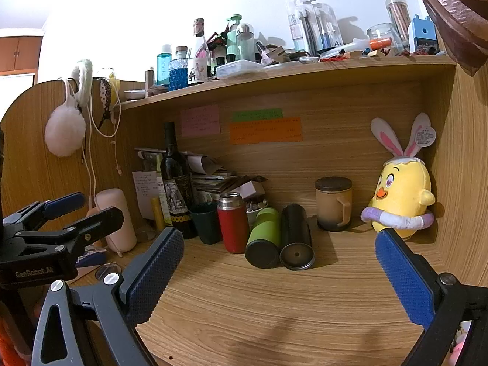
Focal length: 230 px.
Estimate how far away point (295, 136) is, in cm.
59.5
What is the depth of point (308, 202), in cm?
62.5
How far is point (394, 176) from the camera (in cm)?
42.6
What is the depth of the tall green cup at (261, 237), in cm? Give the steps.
True size ≈ 5.9 cm
Edge pixels: (249, 236), (280, 239)
Size in pixels = √((280 − 249)² + (239 − 236)²) = 31 px
Depth = focal length × true size / size in pixels = 230 × 5.9 / 31 = 43.8 cm
